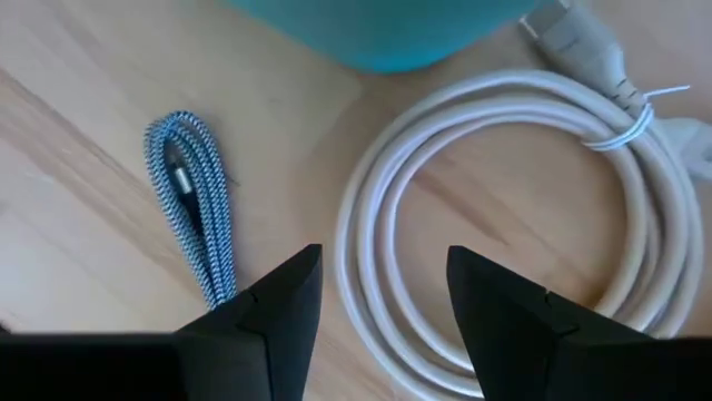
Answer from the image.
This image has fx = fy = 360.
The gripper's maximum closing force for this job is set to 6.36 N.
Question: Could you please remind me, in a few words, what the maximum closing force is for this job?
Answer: 6.36 N

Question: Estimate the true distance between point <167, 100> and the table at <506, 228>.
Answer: 15.1cm

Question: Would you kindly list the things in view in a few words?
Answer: Braided cable, coiled cable, teal object, wooden surface, gripper fingers

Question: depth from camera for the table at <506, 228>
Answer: 15.2cm

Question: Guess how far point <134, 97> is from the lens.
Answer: 14.8cm

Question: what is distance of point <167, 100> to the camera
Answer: 14.8cm

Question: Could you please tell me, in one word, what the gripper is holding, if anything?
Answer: Nothing

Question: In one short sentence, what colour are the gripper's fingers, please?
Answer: The gripper's fingers are black.

